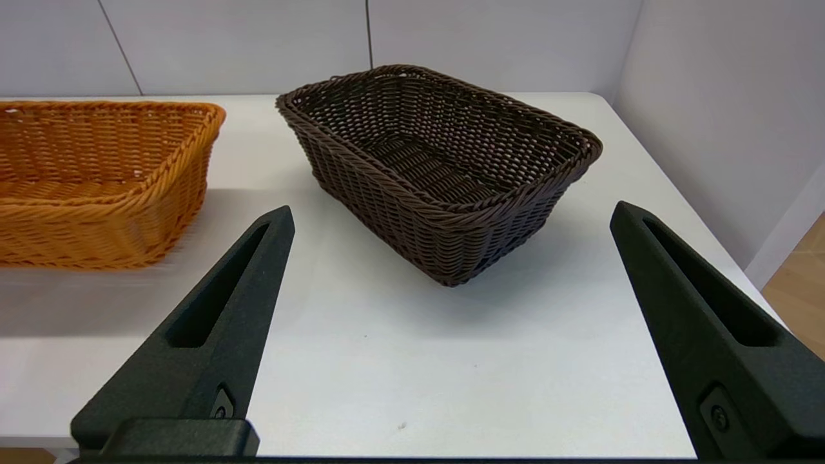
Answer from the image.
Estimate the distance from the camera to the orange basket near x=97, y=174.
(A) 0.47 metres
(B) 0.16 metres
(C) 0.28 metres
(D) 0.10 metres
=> A
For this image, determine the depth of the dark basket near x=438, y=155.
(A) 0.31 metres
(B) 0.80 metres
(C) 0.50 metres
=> C
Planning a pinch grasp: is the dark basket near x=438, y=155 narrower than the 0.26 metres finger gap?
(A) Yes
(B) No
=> A
